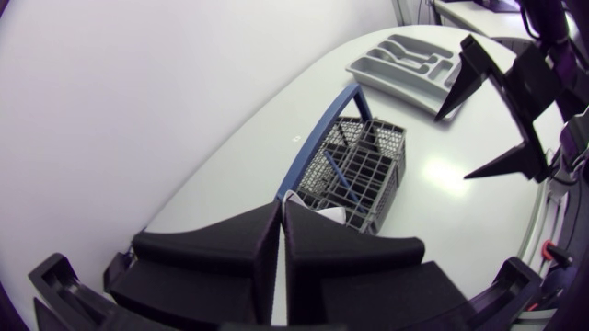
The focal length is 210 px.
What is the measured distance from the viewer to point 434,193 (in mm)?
316

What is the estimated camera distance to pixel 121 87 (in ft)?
1.585

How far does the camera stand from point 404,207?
33.5cm

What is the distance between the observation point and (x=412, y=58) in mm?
545

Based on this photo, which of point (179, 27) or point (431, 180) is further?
point (179, 27)

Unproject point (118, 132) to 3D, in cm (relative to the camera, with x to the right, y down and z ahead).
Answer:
(-55.9, -5.8, 53.0)

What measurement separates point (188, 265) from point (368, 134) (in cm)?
33.2

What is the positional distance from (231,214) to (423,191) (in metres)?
0.464

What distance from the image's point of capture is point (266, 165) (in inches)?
22.86

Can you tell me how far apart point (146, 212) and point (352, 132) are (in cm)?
82.8

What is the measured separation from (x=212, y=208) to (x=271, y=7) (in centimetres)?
72.6

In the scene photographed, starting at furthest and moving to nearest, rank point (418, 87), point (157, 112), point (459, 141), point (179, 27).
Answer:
1. point (157, 112)
2. point (179, 27)
3. point (418, 87)
4. point (459, 141)

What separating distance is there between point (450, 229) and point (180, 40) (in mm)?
836

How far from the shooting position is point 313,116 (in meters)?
0.615

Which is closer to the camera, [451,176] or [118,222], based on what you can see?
[451,176]

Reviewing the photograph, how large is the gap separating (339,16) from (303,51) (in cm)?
28.0

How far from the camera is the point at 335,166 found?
282 mm

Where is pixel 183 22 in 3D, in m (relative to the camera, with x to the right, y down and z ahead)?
(-0.323, -0.404, 0.513)

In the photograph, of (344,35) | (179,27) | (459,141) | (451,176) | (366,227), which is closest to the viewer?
(366,227)

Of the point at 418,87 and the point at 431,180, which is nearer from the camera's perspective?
the point at 431,180

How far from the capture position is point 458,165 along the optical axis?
1.031 feet

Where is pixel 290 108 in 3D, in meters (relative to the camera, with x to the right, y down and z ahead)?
(0.016, -0.143, 0.698)

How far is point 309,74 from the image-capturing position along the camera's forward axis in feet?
2.562
